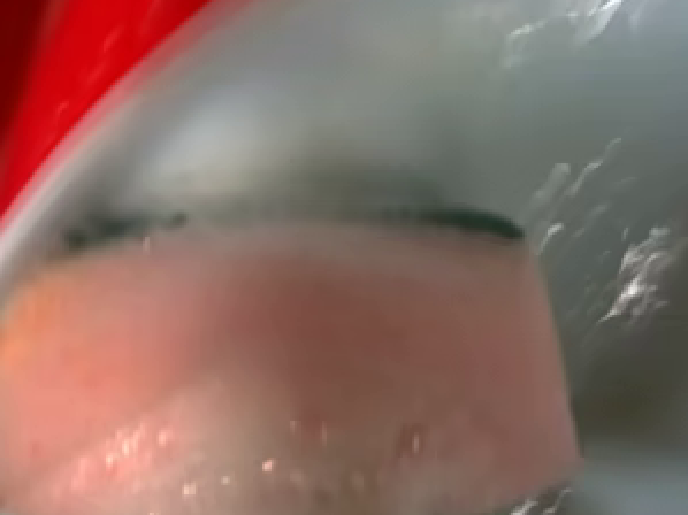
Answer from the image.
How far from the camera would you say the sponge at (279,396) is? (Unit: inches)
~2.8 inches
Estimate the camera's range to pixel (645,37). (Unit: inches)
~3.2 inches
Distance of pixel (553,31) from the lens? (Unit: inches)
~3.2 inches
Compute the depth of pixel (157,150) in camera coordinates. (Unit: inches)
~3.1 inches
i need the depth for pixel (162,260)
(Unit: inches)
~3.0 inches
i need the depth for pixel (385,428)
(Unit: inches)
~2.9 inches
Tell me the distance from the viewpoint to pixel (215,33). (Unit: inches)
~2.9 inches
